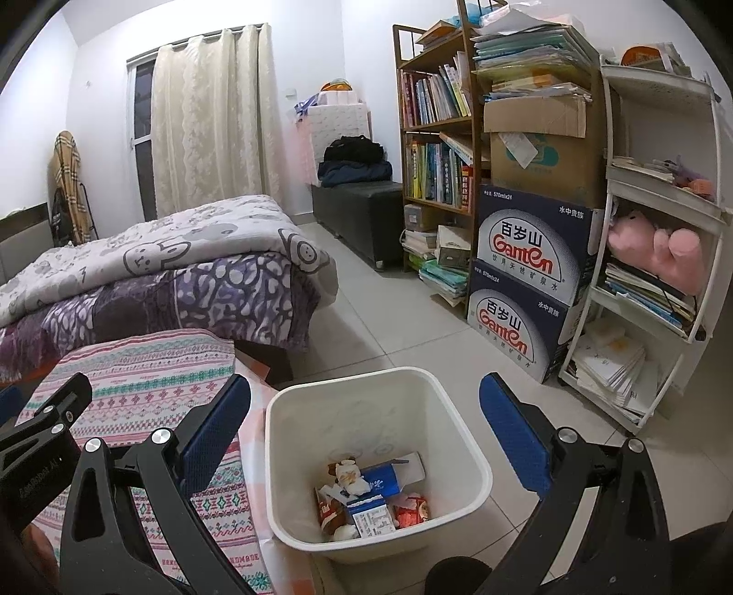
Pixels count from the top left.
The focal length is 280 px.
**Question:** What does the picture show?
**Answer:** A gripper is held over a bin with some rubbish in it, in a bedroom with a bed, shelves of books and stacked boxes.

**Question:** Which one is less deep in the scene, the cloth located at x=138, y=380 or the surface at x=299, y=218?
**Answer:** The cloth located at x=138, y=380.

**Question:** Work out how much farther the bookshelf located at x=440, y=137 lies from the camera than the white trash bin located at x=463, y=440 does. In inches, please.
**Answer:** 24.0in.

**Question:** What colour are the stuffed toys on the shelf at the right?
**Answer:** They are pink.

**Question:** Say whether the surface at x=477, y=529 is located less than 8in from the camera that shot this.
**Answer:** No.

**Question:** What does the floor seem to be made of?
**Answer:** It seems to be made of tiles.

